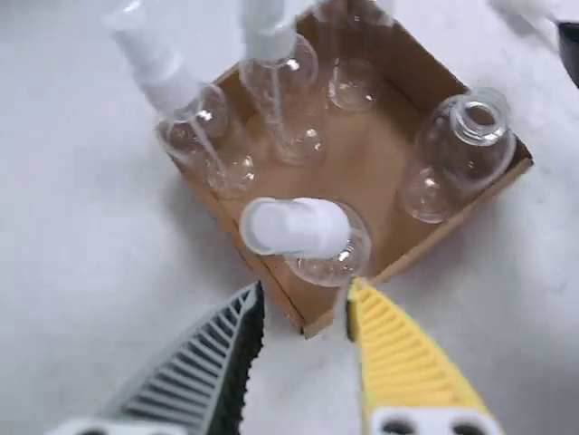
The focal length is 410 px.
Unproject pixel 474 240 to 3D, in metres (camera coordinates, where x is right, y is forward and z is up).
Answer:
(0.116, 0.256, -0.013)

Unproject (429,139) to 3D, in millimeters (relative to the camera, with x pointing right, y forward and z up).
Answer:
(64, 188, 37)

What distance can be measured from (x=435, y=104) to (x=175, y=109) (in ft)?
0.541

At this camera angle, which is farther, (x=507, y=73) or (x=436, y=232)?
(x=507, y=73)

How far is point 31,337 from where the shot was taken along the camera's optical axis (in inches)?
10.84

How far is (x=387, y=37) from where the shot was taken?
0.243 metres

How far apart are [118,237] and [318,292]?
144 millimetres

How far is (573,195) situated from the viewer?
257mm

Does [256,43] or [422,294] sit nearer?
[256,43]

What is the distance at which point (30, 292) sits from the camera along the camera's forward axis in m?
0.283

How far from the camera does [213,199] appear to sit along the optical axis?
258 millimetres

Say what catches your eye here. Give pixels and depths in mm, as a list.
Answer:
- corner capped bottle [177, 105]: 183 mm

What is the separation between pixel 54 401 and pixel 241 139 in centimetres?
20.7

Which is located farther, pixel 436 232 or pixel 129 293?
pixel 129 293

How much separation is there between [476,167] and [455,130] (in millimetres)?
20

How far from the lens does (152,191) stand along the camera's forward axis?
0.290 m

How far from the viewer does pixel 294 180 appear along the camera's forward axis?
0.278m

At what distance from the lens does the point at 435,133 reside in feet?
0.600
